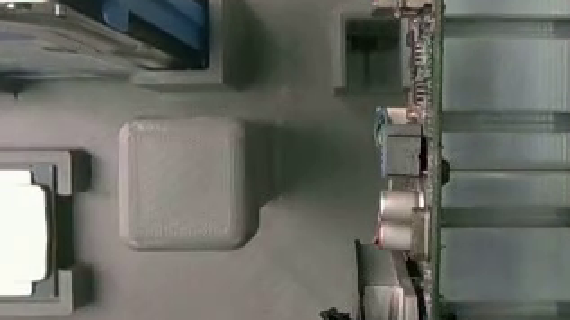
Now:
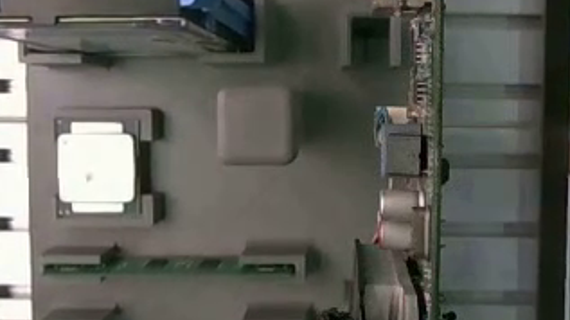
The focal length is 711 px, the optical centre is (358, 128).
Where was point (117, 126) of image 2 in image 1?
[24, 175]
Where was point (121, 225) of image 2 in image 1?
[28, 313]
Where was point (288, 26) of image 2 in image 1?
[260, 35]
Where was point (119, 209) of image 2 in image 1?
[26, 290]
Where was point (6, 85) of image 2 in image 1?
out of view
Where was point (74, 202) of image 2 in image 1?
out of view
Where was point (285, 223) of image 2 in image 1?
[257, 306]
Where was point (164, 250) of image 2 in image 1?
out of view
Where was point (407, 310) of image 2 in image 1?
on the gripper
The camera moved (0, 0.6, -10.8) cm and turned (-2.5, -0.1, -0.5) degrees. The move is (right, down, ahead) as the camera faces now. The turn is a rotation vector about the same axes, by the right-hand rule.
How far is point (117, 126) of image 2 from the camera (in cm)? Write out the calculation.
In image 1: (24, 175)
Lens distortion: small
With the camera's turn undone = (24, 175) rotated by (2.5, 0.1, 0.5) degrees = (26, 141)
Shift in x = 26 - 117 = -91 px
Pixels from centre = 26 - 358 = -332 px
Depth = (focal length × move right - pixels from centre × move ahead) / shift = (711 × 0 - (-332) × (-10.8)) / (-91) = (0 - 3585.6) / (-91) = -3585.6 / (-91) = 39.4 cm
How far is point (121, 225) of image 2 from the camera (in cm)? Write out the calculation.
In image 1: (28, 313)
Lens distortion: small
With the camera's turn undone = (28, 313) rotated by (2.5, 0.1, 0.5) degrees = (31, 277)
Shift in x = 31 - 121 = -90 px
Pixels from centre = 31 - 358 = -327 px
Depth = (focal length × move right - pixels from centre × move ahead) / shift = (711 × 0 - (-327) × (-10.8)) / (-90) = (0 - 3531.6) / (-90) = -3531.6 / (-90) = 39.2 cm
